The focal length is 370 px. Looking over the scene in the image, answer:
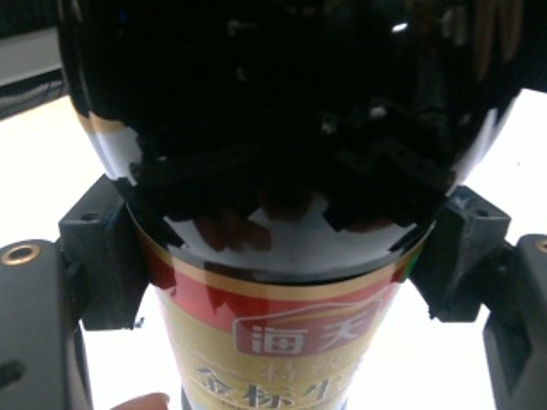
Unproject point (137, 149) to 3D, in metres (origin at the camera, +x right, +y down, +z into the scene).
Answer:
(-0.020, -0.008, 0.054)

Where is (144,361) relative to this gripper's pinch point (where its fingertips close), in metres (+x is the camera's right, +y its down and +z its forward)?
(-0.077, 0.101, 0.114)

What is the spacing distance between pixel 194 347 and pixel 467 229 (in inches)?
2.68

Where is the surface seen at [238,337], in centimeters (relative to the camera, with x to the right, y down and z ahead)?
(-0.8, 2.8, 7.9)

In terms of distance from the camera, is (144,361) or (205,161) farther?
(144,361)

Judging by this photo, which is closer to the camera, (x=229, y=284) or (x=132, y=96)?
(x=132, y=96)

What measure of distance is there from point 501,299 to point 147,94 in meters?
0.081

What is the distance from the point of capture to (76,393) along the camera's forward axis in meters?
0.051

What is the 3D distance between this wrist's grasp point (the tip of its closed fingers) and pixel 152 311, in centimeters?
19.1

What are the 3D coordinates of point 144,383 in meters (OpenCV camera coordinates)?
(-0.075, 0.104, 0.210)

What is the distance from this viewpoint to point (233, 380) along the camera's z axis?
9.0 cm

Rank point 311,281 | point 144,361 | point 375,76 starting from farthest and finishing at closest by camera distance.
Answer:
1. point 144,361
2. point 311,281
3. point 375,76

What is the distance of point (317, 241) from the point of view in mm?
62

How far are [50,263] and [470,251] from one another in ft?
0.289

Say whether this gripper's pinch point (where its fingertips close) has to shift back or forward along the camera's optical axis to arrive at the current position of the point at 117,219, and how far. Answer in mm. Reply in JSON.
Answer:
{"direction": "back", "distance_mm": 28}

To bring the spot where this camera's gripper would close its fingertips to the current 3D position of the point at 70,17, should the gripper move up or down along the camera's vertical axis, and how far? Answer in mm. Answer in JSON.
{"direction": "up", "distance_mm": 21}

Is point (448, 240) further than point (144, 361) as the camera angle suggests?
No

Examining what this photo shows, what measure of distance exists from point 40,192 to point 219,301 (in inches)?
12.38

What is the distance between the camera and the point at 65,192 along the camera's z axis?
336 mm

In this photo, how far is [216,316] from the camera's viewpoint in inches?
3.02

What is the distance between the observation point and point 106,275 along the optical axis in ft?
0.261

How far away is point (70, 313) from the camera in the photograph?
0.208 ft

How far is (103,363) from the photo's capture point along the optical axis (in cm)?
20.6

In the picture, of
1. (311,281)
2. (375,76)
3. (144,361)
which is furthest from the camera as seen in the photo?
(144,361)

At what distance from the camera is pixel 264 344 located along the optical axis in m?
0.080

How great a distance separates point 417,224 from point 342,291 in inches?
0.74
